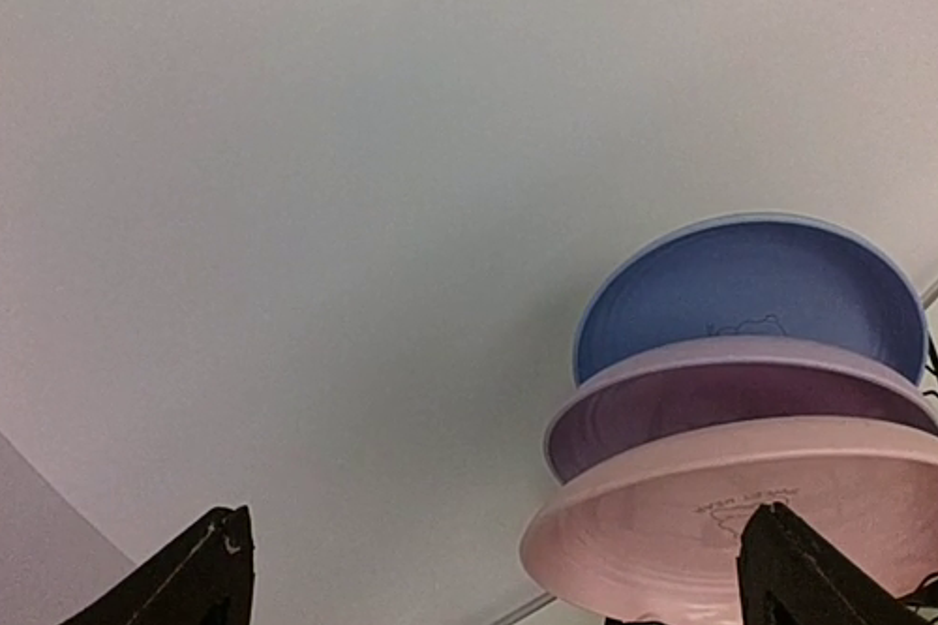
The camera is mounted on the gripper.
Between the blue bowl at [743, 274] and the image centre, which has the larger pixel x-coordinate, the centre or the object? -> The object.
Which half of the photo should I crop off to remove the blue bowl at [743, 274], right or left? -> Right.
